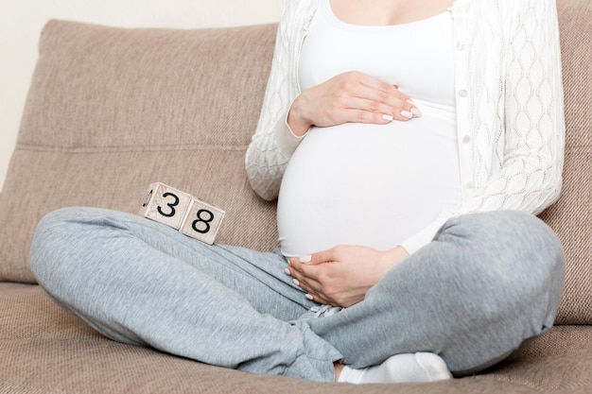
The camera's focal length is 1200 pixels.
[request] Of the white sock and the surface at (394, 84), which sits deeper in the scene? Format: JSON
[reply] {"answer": "surface at (394, 84)"}
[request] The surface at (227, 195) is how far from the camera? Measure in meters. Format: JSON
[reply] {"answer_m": 2.28}
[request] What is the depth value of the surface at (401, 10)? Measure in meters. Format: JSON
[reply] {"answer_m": 2.06}
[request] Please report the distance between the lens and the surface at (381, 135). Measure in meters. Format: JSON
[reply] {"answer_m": 1.95}
